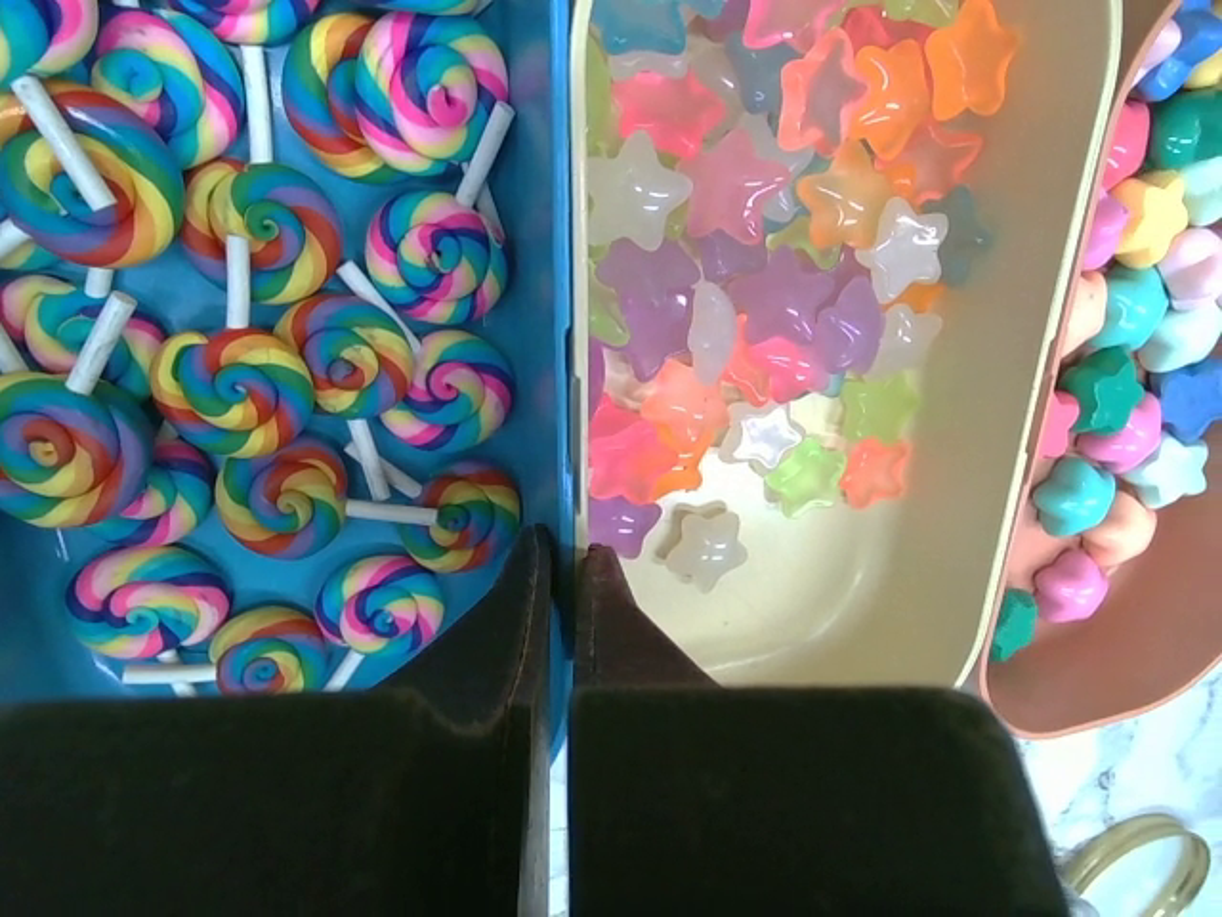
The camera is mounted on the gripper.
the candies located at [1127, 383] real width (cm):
1.7
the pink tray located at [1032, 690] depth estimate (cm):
21.8
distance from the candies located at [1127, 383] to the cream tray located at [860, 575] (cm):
8.7
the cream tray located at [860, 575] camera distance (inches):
8.3
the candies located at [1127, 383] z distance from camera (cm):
19.8
